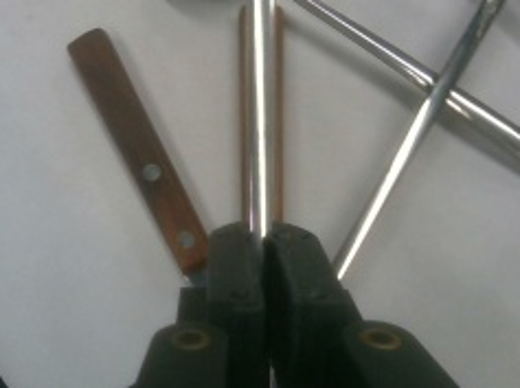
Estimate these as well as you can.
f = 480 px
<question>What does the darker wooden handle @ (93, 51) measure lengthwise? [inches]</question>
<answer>4 inches or so.</answer>
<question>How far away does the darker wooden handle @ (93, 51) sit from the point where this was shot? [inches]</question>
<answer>Close to 7 inches.</answer>
